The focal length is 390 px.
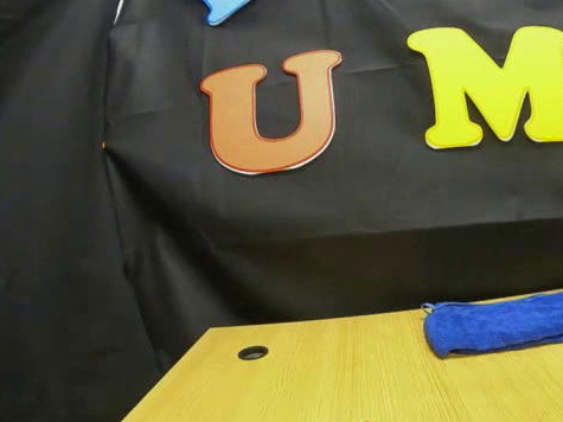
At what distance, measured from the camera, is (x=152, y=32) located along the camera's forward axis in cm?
84.3

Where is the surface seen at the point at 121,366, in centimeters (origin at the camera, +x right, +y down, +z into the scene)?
(-36.8, 36.3, 71.6)

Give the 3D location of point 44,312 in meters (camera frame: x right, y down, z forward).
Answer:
(-0.474, 0.193, 0.612)

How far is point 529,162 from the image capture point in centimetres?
61.4

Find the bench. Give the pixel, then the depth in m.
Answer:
(307, 396), 0.430 m

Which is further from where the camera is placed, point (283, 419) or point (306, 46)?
point (306, 46)

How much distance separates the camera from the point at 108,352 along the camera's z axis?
27.69 inches

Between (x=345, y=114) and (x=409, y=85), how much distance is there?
14.4 cm

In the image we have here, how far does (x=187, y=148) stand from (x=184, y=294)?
0.361 m

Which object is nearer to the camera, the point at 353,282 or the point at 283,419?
the point at 283,419

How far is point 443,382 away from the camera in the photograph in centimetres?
40.4

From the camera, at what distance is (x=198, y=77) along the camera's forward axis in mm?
813

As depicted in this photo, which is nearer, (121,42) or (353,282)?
(353,282)

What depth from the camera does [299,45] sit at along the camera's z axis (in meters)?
0.765

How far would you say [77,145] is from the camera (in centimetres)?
75.3

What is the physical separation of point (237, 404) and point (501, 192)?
24.23 inches

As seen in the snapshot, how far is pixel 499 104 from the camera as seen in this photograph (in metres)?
0.629

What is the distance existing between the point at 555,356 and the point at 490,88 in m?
0.570
